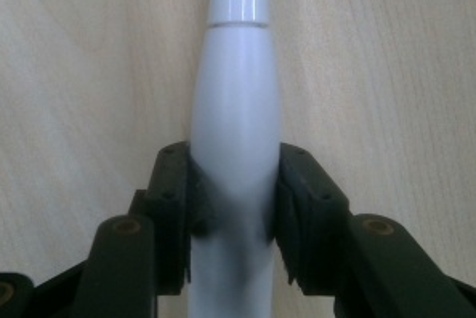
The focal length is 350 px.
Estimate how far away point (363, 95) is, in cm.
11.3
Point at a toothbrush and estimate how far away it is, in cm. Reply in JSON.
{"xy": [234, 113], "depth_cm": 8.1}
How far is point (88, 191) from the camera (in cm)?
12.0
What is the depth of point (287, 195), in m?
0.083
